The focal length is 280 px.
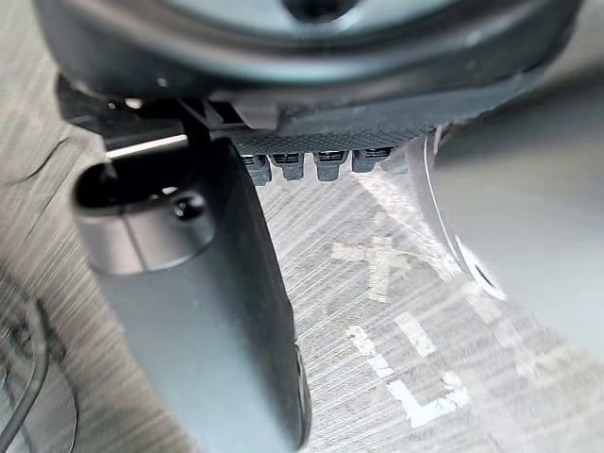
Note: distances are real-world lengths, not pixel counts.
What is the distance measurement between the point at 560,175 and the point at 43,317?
4.338ft

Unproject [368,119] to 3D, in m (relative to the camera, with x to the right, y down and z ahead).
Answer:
(0.013, -0.023, 0.059)

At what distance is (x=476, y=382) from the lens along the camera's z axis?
629mm

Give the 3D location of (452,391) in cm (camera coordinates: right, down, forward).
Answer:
(33.0, 36.4, 64.9)

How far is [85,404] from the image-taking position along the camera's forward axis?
1.029 m

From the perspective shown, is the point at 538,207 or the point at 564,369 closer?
the point at 538,207

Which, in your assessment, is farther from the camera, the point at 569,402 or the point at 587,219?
the point at 569,402

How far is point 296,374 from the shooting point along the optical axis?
7.7 cm

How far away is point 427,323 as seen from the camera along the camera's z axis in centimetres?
62.7

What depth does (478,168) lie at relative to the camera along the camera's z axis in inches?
5.03

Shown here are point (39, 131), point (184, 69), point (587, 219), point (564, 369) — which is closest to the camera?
point (184, 69)

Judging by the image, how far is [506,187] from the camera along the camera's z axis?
0.407ft

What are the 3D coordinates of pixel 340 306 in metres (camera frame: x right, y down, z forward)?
(0.078, 0.177, 0.672)

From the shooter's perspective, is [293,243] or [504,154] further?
[293,243]

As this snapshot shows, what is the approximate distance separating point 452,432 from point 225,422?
834mm

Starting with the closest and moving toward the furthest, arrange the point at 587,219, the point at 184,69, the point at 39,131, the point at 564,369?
the point at 184,69 < the point at 587,219 < the point at 564,369 < the point at 39,131

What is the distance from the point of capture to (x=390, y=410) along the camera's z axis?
2.312ft

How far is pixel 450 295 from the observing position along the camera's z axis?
599mm

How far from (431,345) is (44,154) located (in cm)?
111.3

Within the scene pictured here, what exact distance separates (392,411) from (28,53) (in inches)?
50.98

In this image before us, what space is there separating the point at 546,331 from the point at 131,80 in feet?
2.482

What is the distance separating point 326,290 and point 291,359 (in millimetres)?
608

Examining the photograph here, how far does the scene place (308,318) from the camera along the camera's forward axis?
70.2 cm
